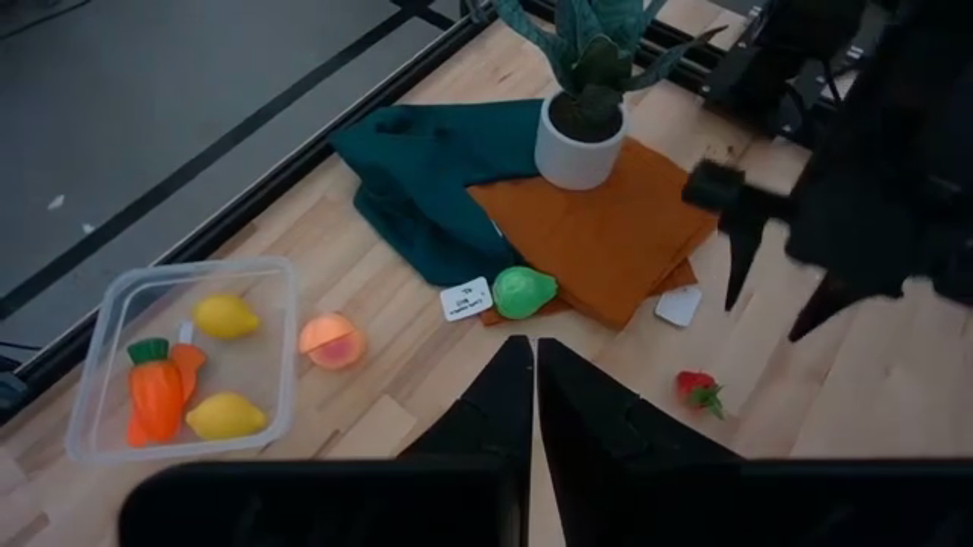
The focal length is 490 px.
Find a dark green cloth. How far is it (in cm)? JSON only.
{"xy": [420, 151], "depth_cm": 53.9}
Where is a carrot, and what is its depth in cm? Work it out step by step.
Pixel: (154, 379)
Edges: (132, 394), (181, 386)
Size in pixels = √((181 - 132)² + (394 - 386)²) = 50 px
Physical size ≈ 4.1 cm
Distance from the camera = focal length × physical size / size in pixels = 490 × 4.1 / 50 = 40.2 cm
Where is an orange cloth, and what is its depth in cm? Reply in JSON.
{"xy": [610, 236], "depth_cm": 53.3}
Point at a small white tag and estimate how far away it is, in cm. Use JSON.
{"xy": [677, 306], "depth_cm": 50.2}
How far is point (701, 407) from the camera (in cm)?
45.2
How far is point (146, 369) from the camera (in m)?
0.430
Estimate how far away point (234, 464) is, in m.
0.035
